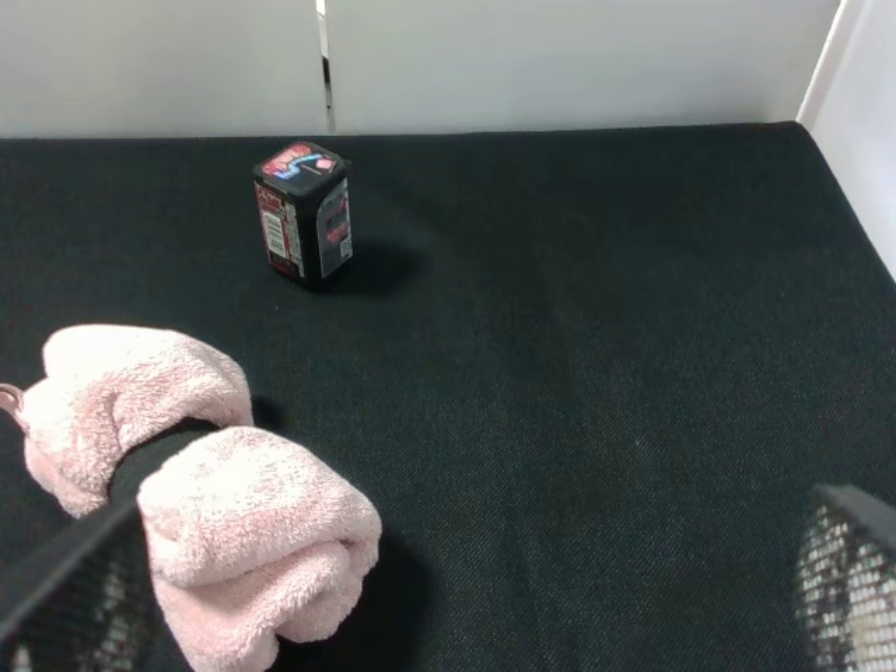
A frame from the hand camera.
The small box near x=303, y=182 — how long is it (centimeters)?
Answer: 8.7 centimeters.
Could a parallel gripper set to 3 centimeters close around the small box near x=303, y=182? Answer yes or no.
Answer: No.
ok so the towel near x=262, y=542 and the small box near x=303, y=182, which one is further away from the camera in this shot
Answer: The small box.
